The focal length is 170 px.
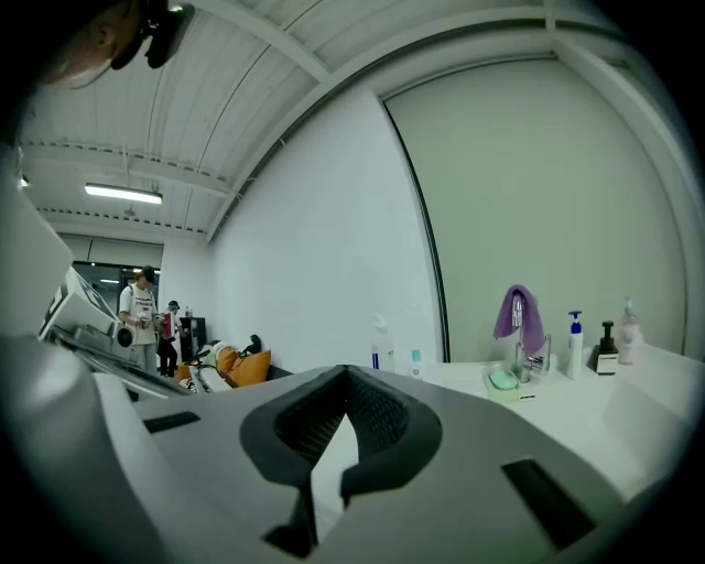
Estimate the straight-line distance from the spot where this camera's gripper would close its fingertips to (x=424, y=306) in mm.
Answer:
519

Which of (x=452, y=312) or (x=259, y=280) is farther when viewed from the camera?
(x=259, y=280)

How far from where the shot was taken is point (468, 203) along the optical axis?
615 mm

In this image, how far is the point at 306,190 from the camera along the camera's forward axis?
1027mm

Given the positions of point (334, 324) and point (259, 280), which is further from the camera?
point (259, 280)

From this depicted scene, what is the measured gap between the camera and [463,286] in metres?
0.62

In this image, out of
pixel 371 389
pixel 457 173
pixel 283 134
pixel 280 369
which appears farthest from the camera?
pixel 283 134

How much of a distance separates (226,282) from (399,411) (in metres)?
2.60

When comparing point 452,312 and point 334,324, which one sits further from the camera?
point 334,324

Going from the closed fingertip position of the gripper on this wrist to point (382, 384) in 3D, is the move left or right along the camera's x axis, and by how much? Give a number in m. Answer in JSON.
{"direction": "right", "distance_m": 0.025}

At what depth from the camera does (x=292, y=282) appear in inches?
40.07

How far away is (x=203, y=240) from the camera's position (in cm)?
278.4

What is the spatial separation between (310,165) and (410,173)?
0.72 m

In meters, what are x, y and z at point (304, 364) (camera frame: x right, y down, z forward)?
(-0.271, 0.470, 0.905)

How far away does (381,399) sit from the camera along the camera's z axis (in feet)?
0.25

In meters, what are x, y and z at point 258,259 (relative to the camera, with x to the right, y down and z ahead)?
(-0.828, -0.224, 1.370)

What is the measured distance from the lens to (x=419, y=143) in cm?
75.3

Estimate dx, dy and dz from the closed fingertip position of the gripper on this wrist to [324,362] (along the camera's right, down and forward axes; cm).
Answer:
(-13.0, 35.8, 70.7)

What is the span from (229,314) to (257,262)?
101.9cm

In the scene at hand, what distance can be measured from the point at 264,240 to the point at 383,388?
1521 mm

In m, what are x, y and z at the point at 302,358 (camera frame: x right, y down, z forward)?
(-0.287, 0.442, 0.920)

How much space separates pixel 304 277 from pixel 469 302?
2.781 feet

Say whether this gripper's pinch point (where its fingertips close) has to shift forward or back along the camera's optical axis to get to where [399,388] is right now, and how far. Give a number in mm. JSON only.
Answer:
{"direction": "back", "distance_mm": 29}

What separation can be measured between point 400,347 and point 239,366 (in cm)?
119.6

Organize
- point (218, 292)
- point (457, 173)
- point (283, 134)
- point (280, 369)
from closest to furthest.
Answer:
point (457, 173) < point (280, 369) < point (283, 134) < point (218, 292)

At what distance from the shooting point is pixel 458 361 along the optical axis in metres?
0.60

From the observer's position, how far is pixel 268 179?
4.846ft
